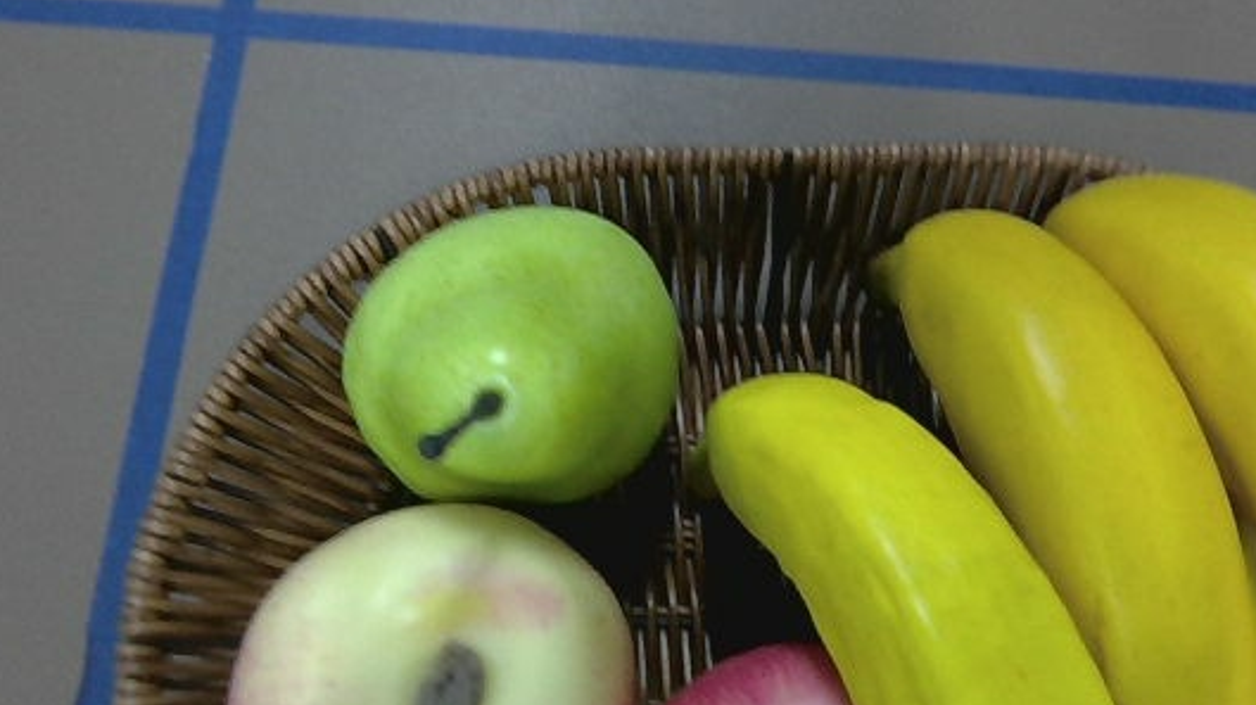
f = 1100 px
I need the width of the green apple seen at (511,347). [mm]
Roughly 71 millimeters
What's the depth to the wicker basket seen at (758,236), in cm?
Roughly 28.9 centimeters
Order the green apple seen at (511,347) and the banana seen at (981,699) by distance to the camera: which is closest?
The banana
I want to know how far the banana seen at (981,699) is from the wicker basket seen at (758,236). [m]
Roughly 0.149 meters
